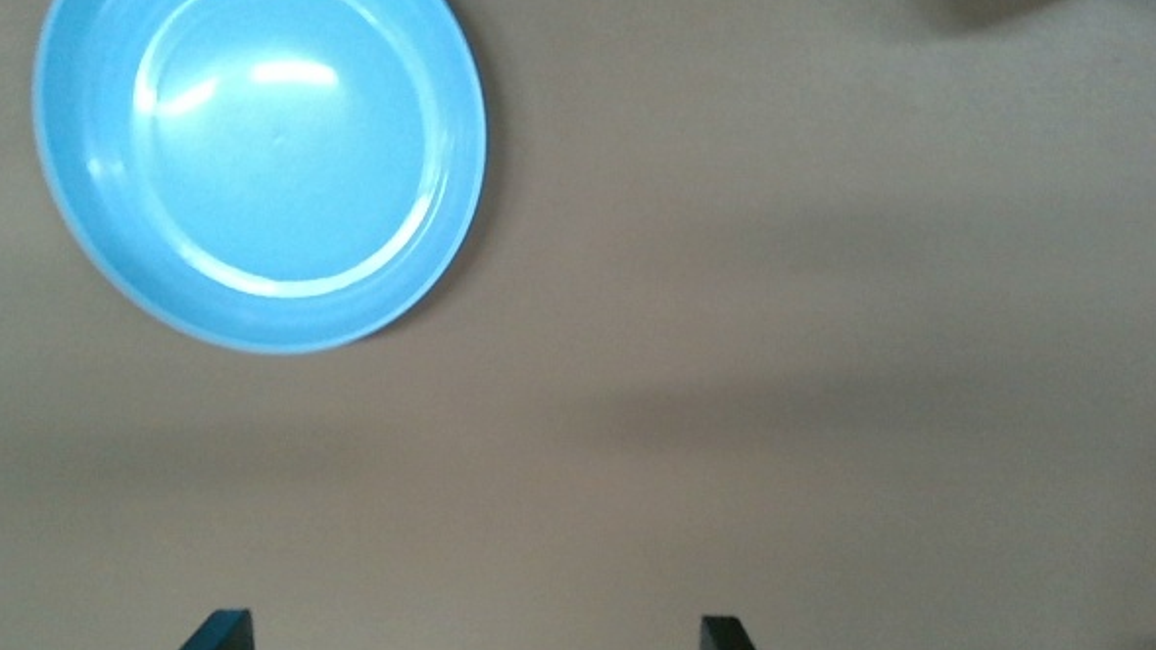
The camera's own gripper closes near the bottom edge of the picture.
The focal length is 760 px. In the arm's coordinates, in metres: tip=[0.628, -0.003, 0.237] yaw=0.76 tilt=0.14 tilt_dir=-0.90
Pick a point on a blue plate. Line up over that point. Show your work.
Blue plate: pixel (261, 114)
Spot straight below the gripper: (513, 358)
Offset right in the picture ≈ -0.114 m
Offset up in the picture ≈ 0.121 m
Picture right, in the arm's axes = (cos(yaw), sin(yaw)) = (cos(0.76), sin(0.76)) = (0.725, 0.689)
Picture up, in the arm's axes = (-sin(yaw), cos(yaw)) = (-0.689, 0.725)
Move = offset right × picture right + offset up × picture up = -0.114 × (0.725, 0.689) + 0.121 × (-0.689, 0.725) = (-0.166, 0.009) m
Goal = tip + move = (0.628, -0.003) + (-0.166, 0.009) = (0.462, 0.006) m
Distance to move = √((-0.166)² + 0.009²) = 0.166 m
Already lined up (within 0.02 m)? 0.166 ≥ 0.02, so no
